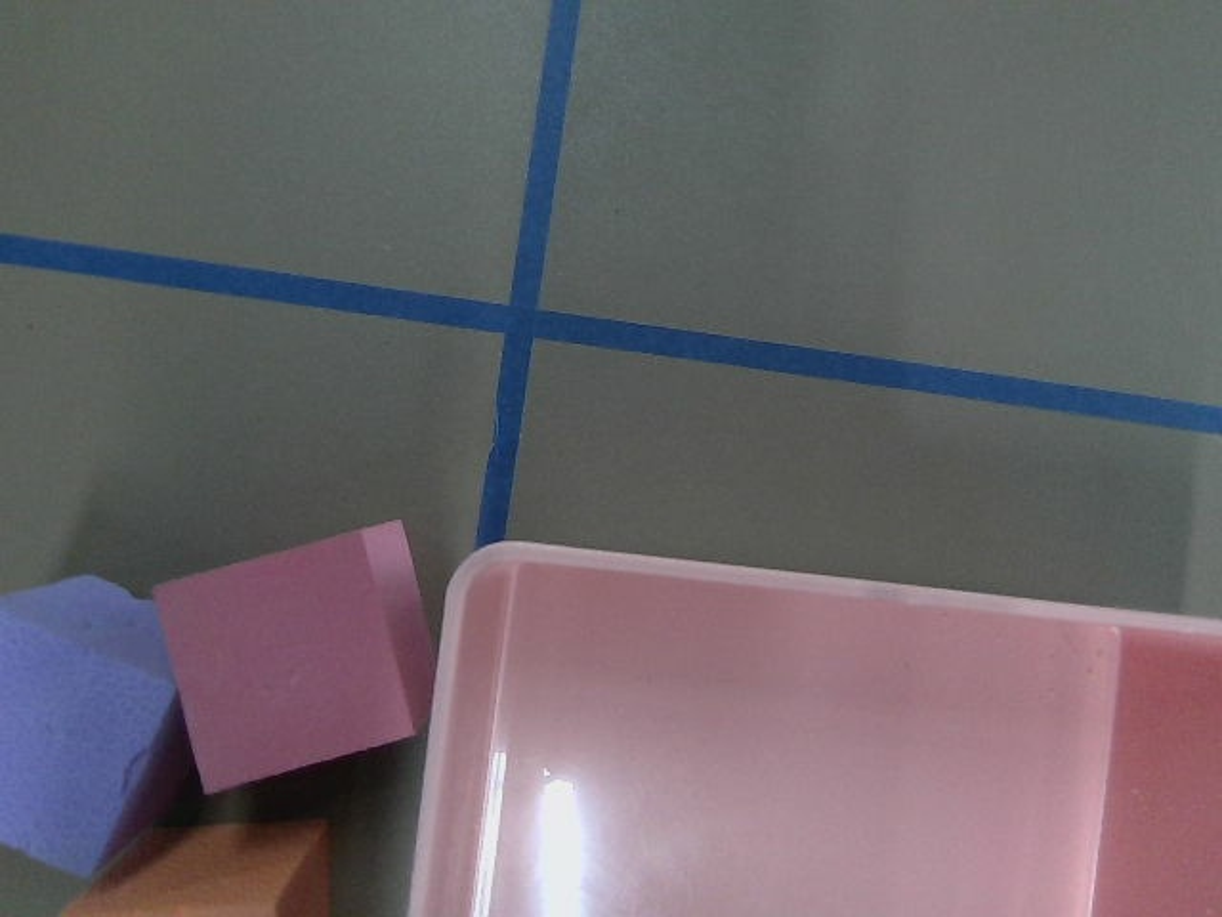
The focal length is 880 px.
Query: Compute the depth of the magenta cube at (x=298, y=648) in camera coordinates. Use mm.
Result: 247 mm
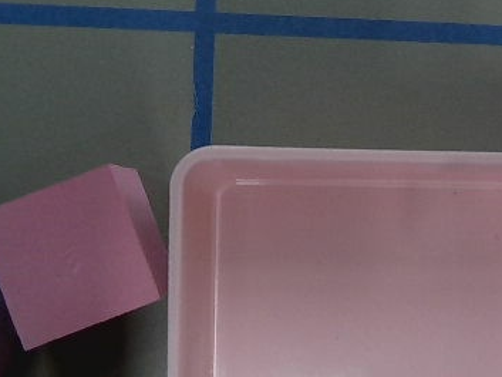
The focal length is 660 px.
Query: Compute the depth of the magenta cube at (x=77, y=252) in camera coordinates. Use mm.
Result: 271 mm
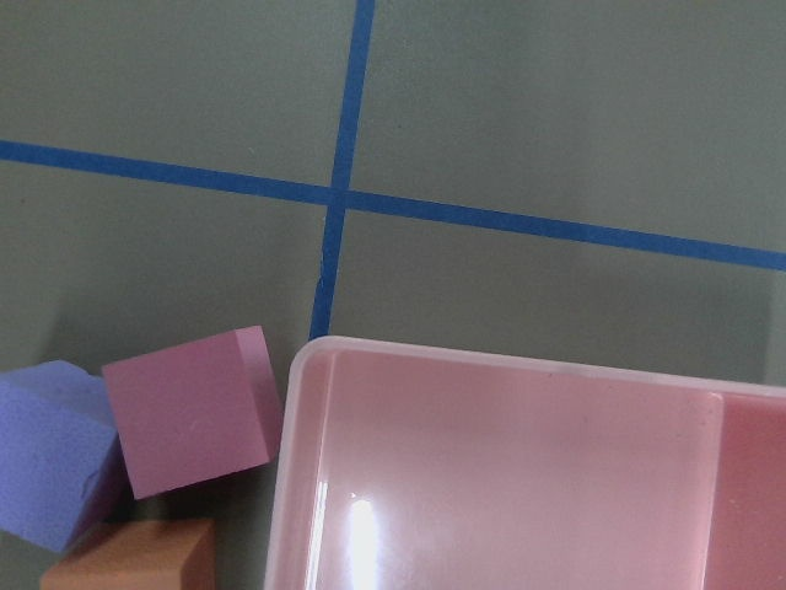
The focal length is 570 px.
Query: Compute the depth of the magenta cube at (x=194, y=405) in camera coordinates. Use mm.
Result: 247 mm
